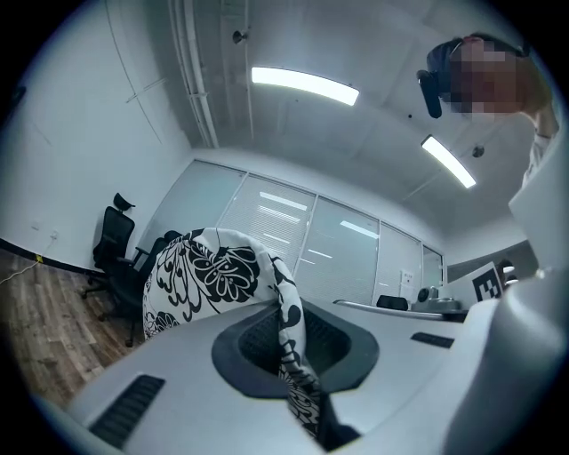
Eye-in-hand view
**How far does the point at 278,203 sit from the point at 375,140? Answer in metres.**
2.02

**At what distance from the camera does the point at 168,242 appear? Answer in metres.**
1.29

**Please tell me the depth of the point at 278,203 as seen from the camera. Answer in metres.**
1.75

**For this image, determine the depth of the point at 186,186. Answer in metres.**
1.72

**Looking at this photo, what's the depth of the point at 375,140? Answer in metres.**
1.82

